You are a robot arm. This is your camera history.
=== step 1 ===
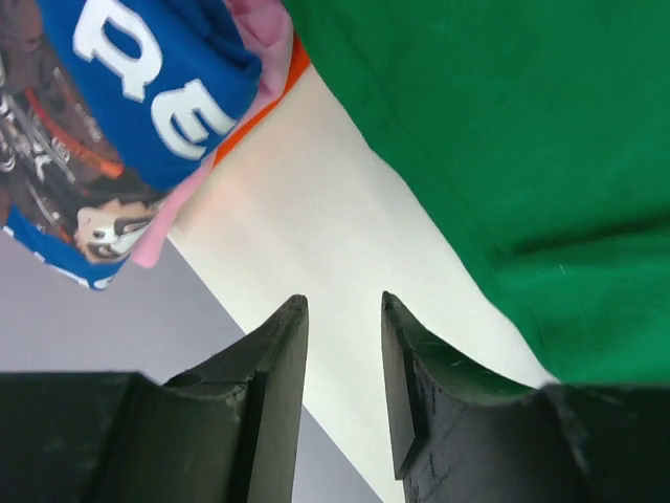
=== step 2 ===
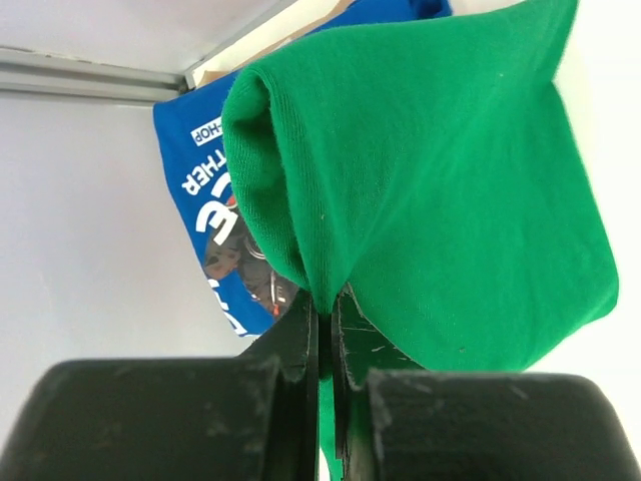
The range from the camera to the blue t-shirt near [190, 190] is 31 cm.
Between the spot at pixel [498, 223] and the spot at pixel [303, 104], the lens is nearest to the spot at pixel [303, 104].
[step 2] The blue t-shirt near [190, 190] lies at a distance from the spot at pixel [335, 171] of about 22 cm.
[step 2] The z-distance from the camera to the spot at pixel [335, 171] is 12 cm.
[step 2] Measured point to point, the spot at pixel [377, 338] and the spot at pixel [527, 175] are 19 cm apart.
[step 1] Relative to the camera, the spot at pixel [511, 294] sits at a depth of 19 cm.
